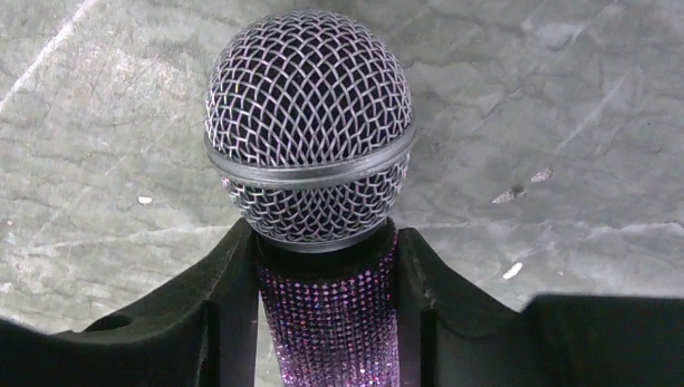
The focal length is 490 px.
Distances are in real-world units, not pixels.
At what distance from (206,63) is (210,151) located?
0.129ft

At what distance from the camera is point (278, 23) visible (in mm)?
103

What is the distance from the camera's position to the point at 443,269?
10.4 cm

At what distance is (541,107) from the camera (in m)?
0.142

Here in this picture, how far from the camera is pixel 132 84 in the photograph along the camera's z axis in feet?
0.459

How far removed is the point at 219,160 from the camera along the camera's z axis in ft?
0.349

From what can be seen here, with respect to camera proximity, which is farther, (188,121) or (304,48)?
(188,121)

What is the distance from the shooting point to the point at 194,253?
0.170 meters

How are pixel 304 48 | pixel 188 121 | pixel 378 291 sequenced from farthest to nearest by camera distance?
pixel 188 121 → pixel 378 291 → pixel 304 48

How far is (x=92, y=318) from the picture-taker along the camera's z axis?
7.35 inches

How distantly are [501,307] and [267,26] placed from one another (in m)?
0.074

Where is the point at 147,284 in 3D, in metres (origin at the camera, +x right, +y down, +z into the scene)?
(-0.070, 0.033, 0.178)

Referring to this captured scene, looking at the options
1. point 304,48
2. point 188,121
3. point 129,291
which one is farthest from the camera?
point 129,291

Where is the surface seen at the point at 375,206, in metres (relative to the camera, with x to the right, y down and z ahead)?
(0.008, 0.003, 0.111)

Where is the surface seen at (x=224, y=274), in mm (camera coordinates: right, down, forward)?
(-24, 17, 102)

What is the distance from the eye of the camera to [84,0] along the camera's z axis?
0.128 metres

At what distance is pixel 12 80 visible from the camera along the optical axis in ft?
0.459

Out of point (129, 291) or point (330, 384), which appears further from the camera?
point (129, 291)

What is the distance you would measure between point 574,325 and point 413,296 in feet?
0.197

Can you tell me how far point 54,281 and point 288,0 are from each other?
13.2 cm

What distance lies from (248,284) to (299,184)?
24 millimetres

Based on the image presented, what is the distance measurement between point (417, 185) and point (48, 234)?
0.414 ft

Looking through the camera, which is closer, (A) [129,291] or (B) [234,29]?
(B) [234,29]
